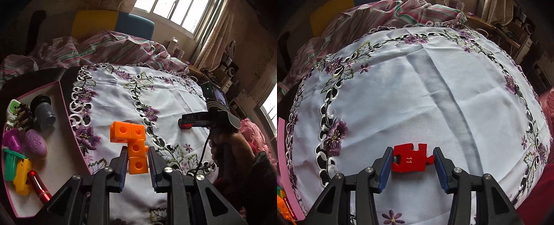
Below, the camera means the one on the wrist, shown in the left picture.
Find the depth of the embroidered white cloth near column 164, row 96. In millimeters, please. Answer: approximately 401 millimeters
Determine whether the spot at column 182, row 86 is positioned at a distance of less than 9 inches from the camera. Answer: no
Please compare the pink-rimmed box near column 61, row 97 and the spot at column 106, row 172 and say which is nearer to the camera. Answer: the spot at column 106, row 172
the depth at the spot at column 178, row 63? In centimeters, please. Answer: approximately 61.3 centimeters
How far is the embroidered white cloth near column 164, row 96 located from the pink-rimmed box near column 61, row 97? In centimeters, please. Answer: approximately 35.4 centimeters
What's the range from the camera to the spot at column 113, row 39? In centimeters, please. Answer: approximately 55.5 centimeters
